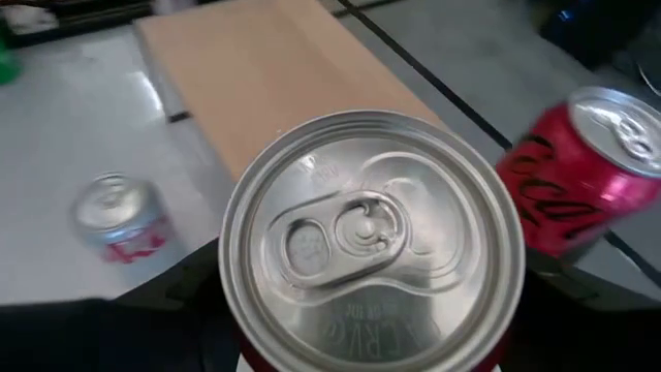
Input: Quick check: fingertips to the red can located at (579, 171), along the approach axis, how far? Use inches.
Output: 2.0 inches
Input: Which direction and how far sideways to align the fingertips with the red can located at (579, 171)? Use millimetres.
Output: right by 105 millimetres
